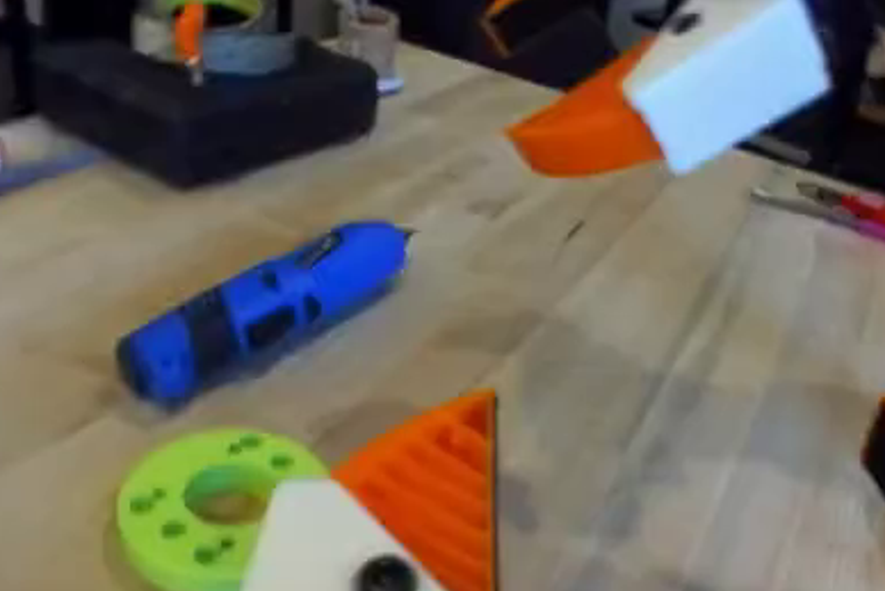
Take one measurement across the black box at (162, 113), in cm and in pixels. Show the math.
Actual size: about 26.6 cm
Opposite edges: (44, 115), (375, 111)
Size in pixels = sqrt((375 - 44)^2 + (115 - 111)^2) = 331 px
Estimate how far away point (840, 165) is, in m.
1.774
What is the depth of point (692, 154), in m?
0.256
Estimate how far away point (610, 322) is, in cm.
56.7
